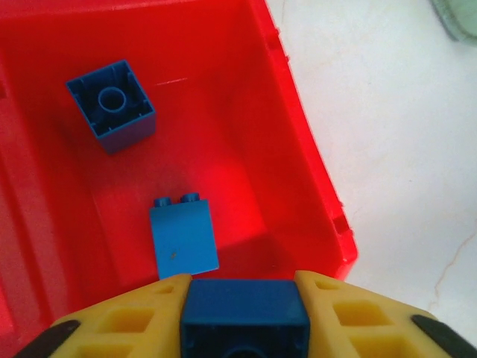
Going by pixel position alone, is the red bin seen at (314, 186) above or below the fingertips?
Above.
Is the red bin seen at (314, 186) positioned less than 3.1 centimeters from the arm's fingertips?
No.
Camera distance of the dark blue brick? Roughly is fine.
7 centimeters.
